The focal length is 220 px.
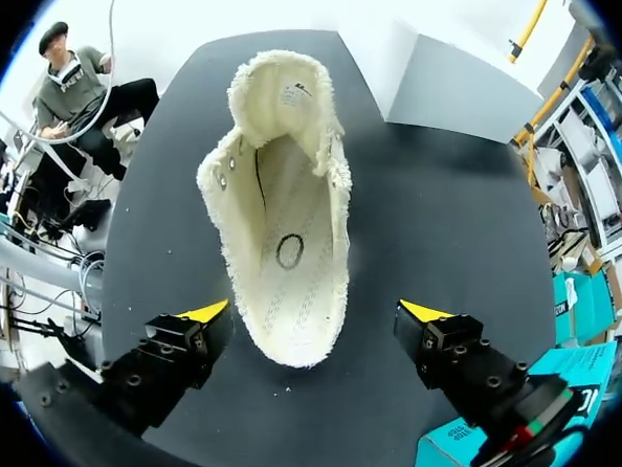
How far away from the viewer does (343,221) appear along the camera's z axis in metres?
0.120

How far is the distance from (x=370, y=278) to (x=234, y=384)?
0.531 ft

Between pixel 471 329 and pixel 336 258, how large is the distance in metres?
0.086

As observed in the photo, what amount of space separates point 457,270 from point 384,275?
89 millimetres

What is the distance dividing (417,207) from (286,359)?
0.647 feet

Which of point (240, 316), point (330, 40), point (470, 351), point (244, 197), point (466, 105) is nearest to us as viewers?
point (470, 351)

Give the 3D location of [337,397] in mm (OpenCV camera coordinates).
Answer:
(23, 147, 156)

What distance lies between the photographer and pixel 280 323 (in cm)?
16.9

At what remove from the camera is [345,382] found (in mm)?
162

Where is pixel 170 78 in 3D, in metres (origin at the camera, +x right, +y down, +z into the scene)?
(-1.082, -1.166, 1.100)

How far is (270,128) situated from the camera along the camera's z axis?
0.154m

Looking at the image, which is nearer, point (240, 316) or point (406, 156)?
point (240, 316)

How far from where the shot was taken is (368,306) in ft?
0.614

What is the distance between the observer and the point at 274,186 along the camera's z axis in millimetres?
212

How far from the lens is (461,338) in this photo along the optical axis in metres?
0.061

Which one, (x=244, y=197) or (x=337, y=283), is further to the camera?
(x=244, y=197)

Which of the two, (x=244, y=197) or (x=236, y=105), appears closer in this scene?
(x=236, y=105)

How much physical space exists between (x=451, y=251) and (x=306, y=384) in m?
0.200

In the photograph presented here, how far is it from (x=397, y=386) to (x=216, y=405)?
0.171 metres

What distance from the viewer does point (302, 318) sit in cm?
17.2

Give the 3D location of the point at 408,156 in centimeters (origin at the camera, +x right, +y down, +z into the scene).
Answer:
(12.2, -9.6, 24.5)

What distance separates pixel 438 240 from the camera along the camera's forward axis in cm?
21.0

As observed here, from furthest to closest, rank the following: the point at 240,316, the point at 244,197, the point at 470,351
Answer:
the point at 240,316 → the point at 244,197 → the point at 470,351
